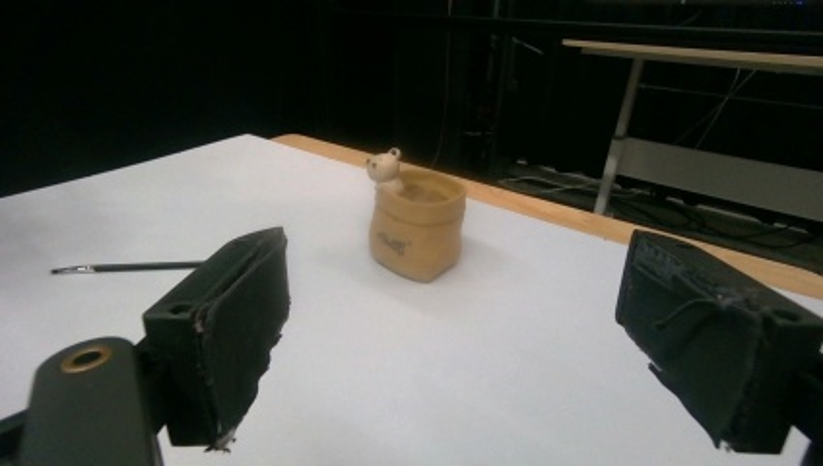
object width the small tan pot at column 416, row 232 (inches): 3.0
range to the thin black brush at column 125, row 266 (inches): 14.8
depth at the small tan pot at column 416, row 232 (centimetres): 34.2
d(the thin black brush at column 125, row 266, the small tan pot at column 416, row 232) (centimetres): 26.5
